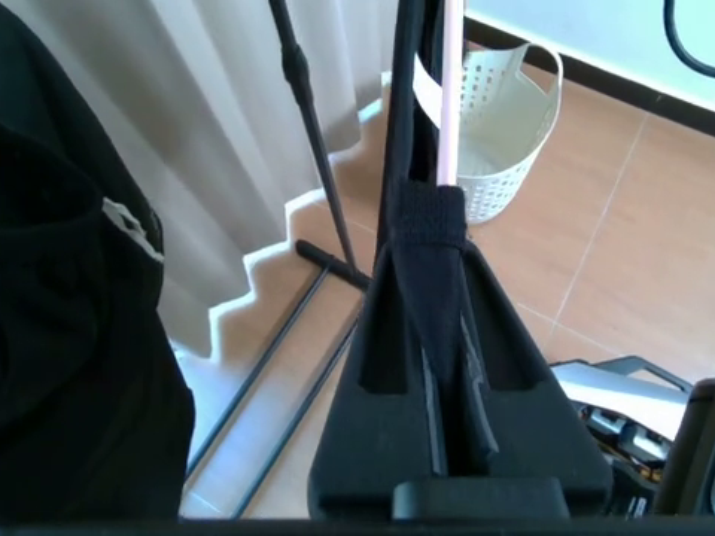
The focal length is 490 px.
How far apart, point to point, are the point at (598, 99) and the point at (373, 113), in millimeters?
757 millimeters
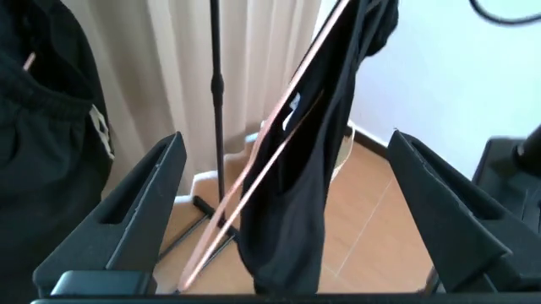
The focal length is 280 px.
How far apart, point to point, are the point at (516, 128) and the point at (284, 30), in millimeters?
1088 millimeters
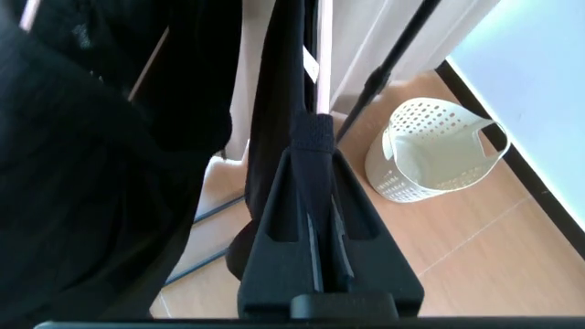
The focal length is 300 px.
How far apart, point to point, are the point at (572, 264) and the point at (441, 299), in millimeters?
654 millimeters
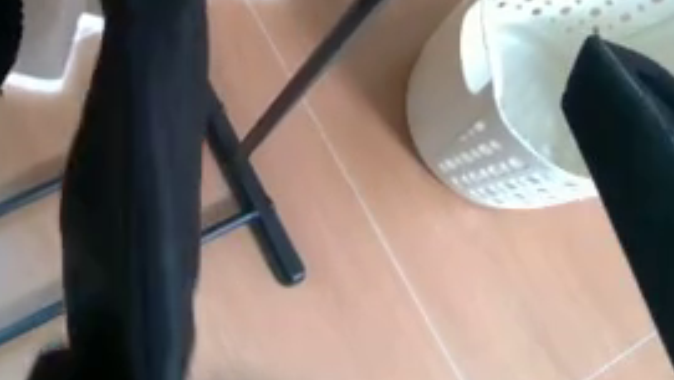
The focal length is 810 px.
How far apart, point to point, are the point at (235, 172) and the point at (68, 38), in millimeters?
324 millimeters
